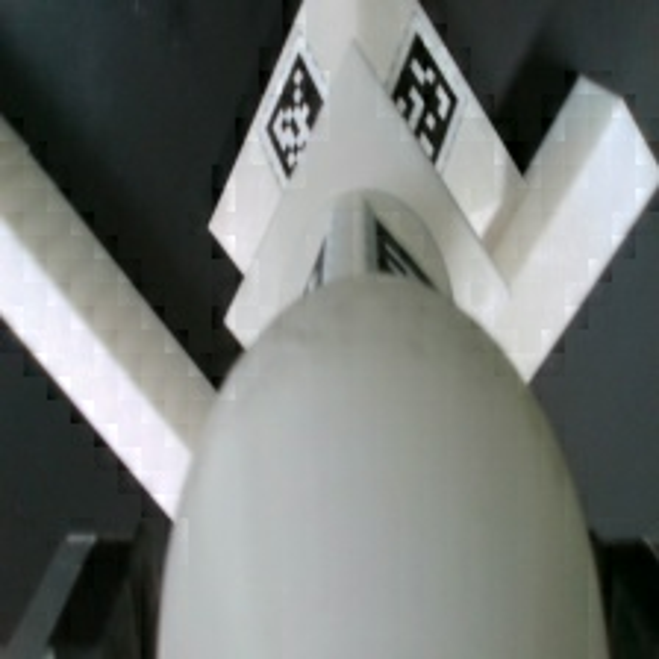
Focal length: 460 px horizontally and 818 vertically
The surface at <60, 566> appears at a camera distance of 2.9 inches.
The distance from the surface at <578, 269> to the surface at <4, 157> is 7.9 inches.
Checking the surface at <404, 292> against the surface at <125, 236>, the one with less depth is the surface at <404, 292>.
